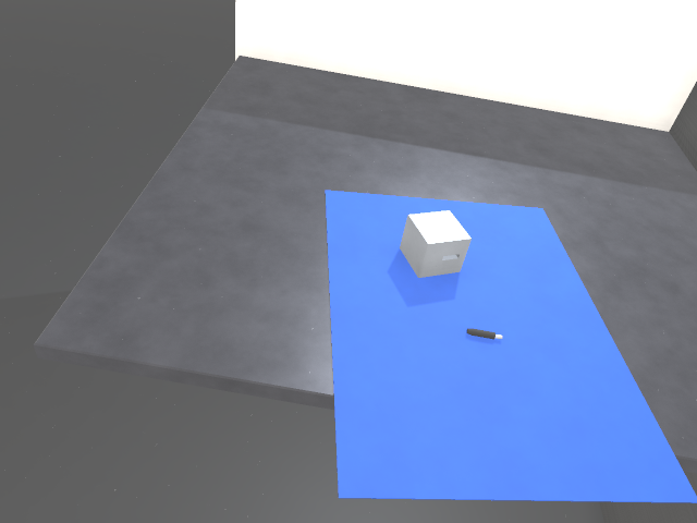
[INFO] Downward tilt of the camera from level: 40 degrees
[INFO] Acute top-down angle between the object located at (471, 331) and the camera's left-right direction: 7 degrees
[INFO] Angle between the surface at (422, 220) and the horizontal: 0 degrees
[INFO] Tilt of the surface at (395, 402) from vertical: 90 degrees
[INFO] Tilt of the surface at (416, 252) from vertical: 0 degrees
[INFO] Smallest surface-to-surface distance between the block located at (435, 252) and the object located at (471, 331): 0.118 m
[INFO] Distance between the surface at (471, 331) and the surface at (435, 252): 0.133 m
